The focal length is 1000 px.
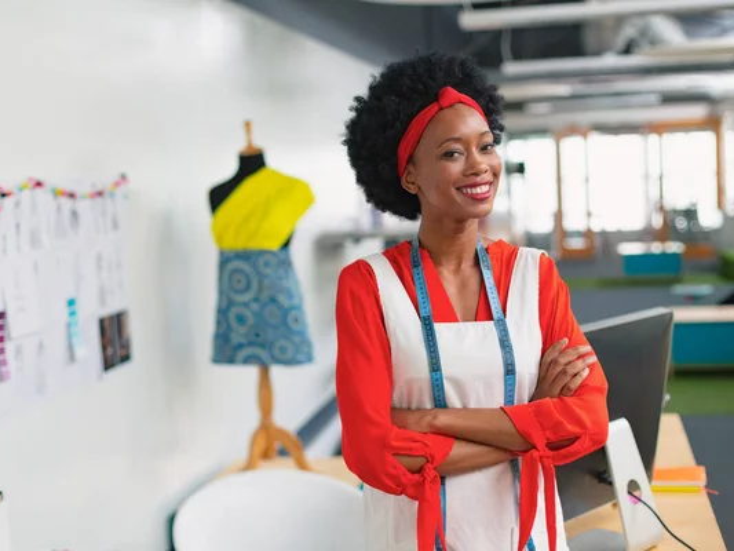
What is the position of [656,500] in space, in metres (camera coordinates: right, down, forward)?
(0.87, 0.68, 3.05)

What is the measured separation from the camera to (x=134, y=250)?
3.78m

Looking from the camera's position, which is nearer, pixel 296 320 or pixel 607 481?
pixel 607 481

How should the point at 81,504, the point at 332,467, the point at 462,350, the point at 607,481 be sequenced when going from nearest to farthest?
the point at 462,350 → the point at 607,481 → the point at 81,504 → the point at 332,467

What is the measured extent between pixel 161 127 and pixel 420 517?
8.59 ft

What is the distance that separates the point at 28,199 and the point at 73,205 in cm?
30

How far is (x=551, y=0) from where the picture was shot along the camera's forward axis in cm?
1176

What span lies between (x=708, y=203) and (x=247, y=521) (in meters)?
18.7

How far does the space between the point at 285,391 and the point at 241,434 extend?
90 cm

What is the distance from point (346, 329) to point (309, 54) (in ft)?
17.1

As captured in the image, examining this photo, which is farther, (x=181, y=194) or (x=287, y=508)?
(x=181, y=194)

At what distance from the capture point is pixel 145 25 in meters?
3.94

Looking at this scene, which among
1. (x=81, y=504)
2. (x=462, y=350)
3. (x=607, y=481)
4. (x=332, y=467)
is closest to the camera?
(x=462, y=350)

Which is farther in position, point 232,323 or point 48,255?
point 232,323

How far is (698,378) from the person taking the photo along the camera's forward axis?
9152 mm

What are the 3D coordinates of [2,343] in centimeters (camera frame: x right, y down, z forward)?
(-102, 19, 279)

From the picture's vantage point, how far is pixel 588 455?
103 inches

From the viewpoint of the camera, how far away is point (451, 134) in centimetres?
195

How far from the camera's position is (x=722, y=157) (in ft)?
65.1

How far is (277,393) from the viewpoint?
18.7ft

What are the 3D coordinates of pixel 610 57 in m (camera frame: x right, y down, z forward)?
(2.60, -2.33, 10.73)

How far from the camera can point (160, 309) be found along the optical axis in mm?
4012

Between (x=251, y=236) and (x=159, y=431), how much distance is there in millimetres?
860
